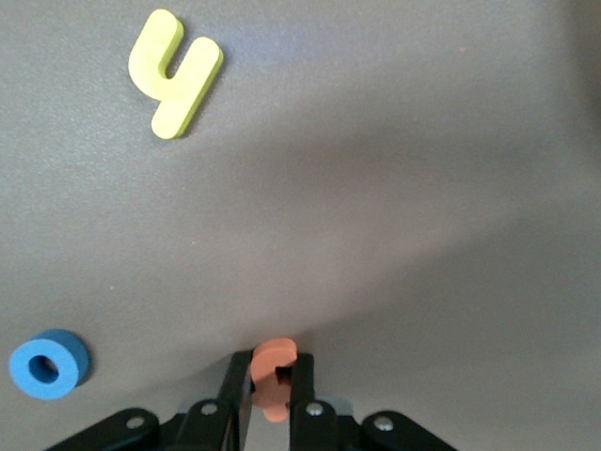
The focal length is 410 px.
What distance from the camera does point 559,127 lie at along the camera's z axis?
13.8 centimetres

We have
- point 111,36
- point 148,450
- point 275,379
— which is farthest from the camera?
point 275,379

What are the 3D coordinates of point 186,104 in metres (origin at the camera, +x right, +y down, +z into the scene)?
(-0.036, -0.038, 0.130)

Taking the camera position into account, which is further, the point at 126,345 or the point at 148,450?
the point at 126,345

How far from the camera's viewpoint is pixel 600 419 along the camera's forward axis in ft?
0.533

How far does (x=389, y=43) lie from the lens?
0.434ft

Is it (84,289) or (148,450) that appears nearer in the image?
(148,450)

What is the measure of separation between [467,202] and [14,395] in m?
0.186

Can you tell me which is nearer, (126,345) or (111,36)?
(111,36)

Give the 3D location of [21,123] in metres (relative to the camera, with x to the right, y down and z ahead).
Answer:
(-0.093, -0.034, 0.137)

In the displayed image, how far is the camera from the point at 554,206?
0.144m

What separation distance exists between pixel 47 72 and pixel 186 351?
0.351 ft

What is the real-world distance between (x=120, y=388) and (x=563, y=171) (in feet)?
0.595

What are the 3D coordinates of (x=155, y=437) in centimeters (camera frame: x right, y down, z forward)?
(-3.9, 5.7, 10.9)

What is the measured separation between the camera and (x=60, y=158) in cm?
14.0

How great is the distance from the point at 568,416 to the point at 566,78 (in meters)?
0.129

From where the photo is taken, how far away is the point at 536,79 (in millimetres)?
134

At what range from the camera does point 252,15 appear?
130 mm

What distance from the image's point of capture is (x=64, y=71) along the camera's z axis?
0.134 metres

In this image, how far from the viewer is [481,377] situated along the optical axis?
158mm

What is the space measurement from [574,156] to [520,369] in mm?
81

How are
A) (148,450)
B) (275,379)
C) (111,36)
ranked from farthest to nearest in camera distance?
(275,379), (111,36), (148,450)

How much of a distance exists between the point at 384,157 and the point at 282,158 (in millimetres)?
35
